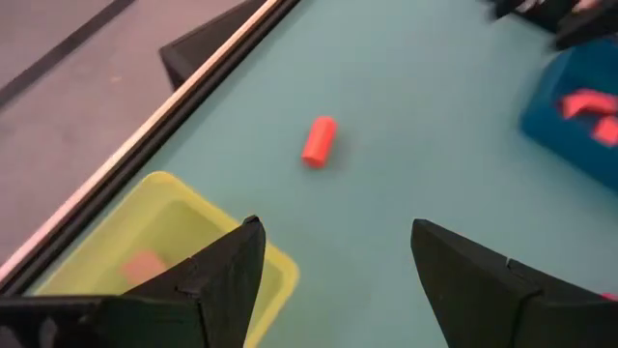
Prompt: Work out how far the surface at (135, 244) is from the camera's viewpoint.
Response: Looks like 34.7 centimetres.

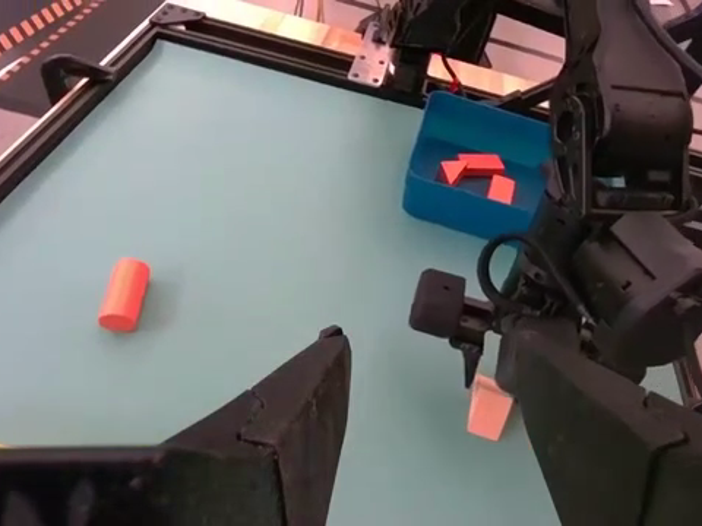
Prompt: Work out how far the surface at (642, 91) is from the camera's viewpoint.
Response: Looks like 25.3 centimetres.

